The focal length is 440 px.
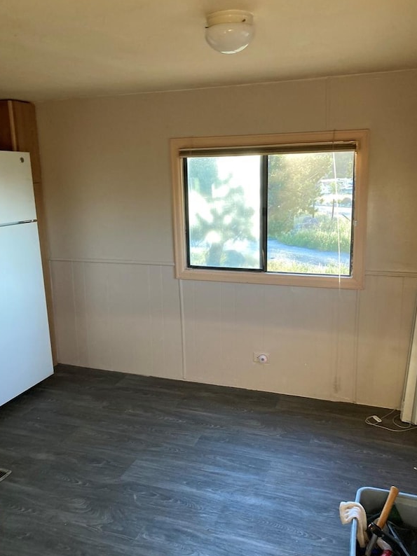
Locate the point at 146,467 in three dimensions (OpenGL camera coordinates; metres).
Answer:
(-0.37, -1.12, -2.62)

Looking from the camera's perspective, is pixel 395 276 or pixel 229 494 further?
pixel 395 276

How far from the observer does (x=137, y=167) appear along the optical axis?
3.46m

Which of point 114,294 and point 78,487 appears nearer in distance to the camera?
point 78,487

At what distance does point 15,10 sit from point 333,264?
7.89ft

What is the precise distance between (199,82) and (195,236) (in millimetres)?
1132

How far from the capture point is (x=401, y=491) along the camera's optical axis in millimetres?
2364

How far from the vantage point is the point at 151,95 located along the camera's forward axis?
330cm

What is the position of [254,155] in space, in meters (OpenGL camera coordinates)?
(0.33, 0.88, -3.13)

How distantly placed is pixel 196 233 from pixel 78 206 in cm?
106

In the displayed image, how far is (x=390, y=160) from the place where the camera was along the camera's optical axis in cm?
287

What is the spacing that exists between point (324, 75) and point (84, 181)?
203 centimetres

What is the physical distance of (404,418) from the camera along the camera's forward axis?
3.02 m

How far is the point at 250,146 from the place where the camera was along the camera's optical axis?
312 centimetres

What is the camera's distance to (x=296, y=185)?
3.12m

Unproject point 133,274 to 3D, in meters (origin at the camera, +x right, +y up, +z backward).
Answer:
(-0.63, 0.03, -3.68)

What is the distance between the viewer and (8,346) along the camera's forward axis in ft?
10.5

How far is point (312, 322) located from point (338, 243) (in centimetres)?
61

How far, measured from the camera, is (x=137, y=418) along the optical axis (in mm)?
3160

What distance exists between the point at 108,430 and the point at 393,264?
2.25m

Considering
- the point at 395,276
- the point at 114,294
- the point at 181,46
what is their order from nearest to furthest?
the point at 181,46 → the point at 395,276 → the point at 114,294

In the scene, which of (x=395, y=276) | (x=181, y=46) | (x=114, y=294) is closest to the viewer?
(x=181, y=46)

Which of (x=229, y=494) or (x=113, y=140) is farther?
(x=113, y=140)
